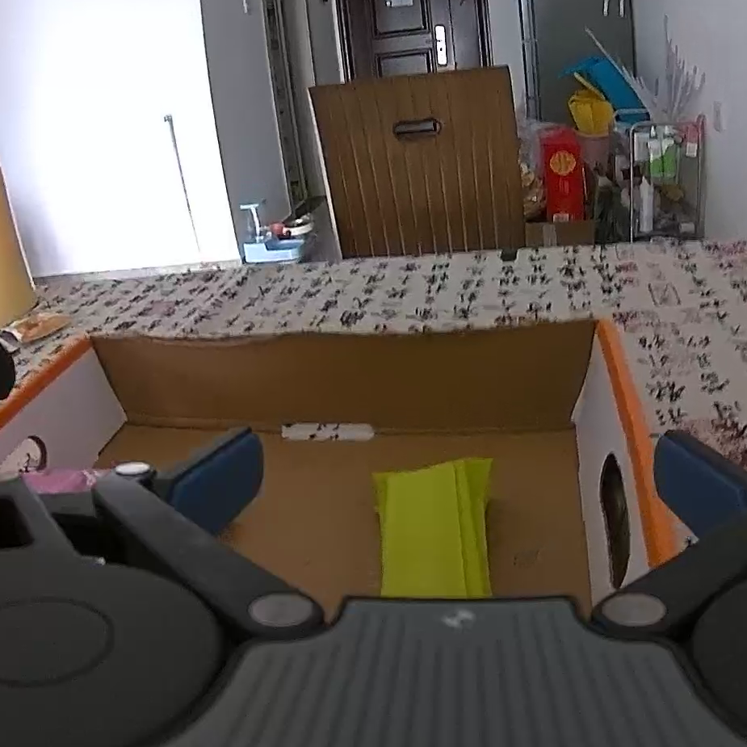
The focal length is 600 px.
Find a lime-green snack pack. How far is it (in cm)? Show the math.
Pixel: (431, 526)
Edge pixels: (379, 528), (486, 528)
Span in the image = 486 - 379 = 107 px
True span: about 4.1 cm
Depth = focal length * true span / span in the image = 600 * 4.1 / 107 = 23.0 cm
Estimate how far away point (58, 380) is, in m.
0.306
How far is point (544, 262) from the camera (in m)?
0.580
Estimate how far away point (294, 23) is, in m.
3.634
